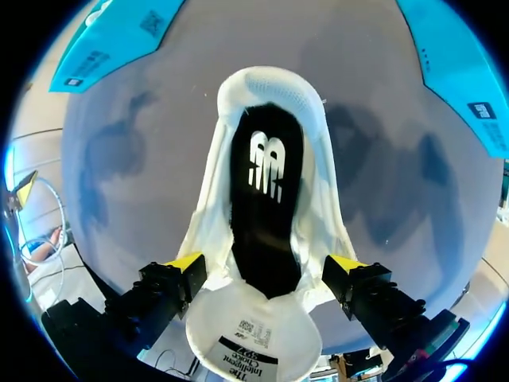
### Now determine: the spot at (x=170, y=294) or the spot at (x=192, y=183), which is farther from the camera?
the spot at (x=192, y=183)

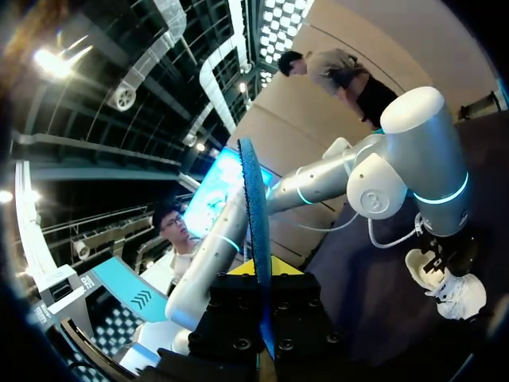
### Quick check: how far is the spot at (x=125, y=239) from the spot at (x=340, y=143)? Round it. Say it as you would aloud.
seven hundred eighteen centimetres

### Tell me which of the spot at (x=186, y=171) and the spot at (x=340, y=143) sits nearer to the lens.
the spot at (x=340, y=143)

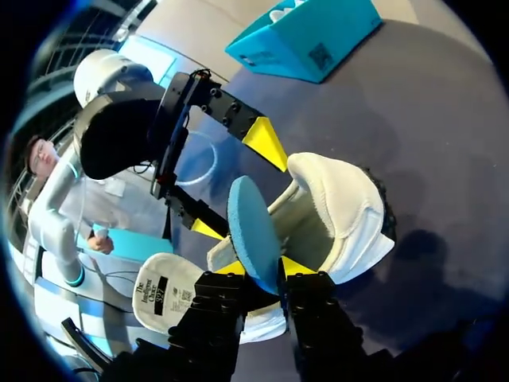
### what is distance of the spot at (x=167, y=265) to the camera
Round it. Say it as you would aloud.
eleven centimetres

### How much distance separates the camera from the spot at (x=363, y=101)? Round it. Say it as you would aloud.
eighteen centimetres

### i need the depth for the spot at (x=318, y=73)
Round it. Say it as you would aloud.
twenty-three centimetres

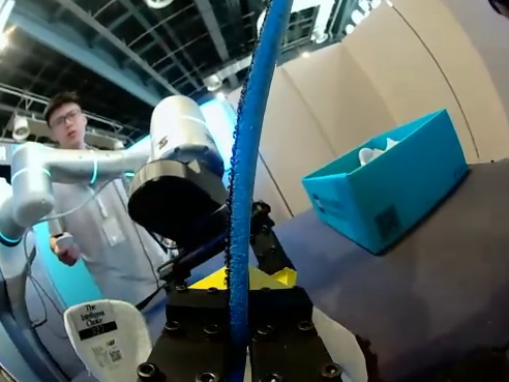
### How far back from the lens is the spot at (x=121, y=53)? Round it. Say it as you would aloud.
three hundred fifty-seven centimetres

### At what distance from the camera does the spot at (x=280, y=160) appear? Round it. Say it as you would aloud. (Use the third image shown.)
eleven centimetres

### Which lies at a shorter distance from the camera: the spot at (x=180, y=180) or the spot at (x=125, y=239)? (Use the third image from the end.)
the spot at (x=125, y=239)

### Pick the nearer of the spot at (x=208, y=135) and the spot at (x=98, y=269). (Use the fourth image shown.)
the spot at (x=208, y=135)

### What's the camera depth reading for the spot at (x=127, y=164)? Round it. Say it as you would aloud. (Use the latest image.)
sixty-two centimetres

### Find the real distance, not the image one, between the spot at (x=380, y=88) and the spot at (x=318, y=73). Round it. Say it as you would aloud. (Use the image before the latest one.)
eleven centimetres

